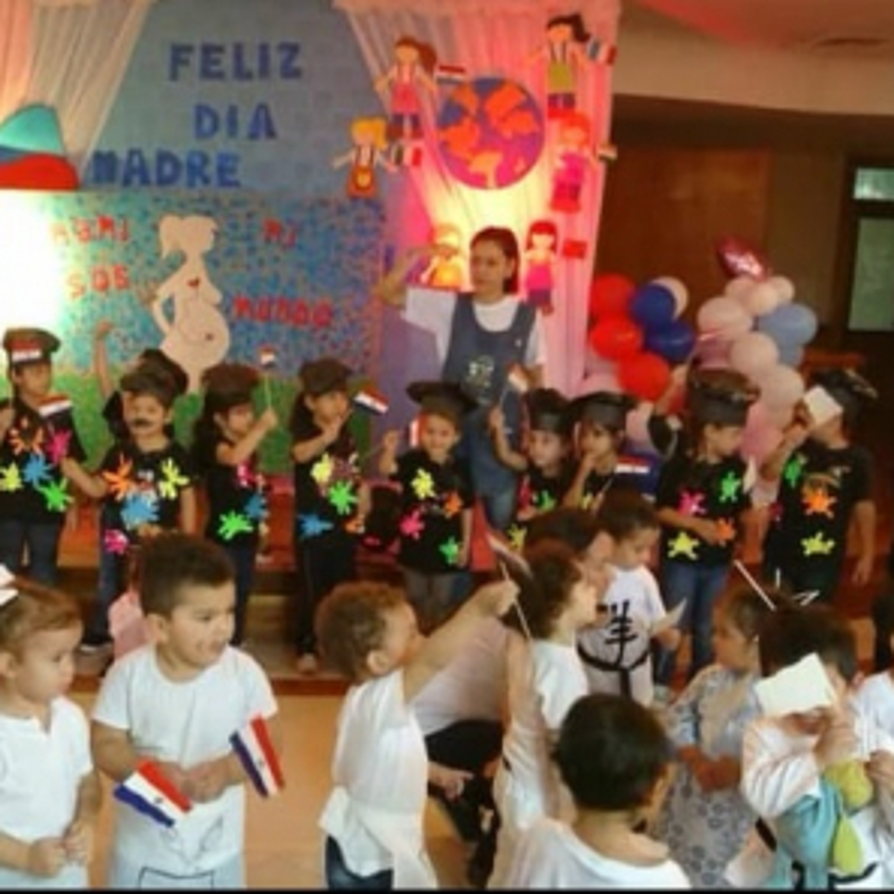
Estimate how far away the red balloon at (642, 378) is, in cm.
654.3
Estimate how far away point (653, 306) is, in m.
6.61
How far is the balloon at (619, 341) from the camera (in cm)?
667.2
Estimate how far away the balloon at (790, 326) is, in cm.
655.5
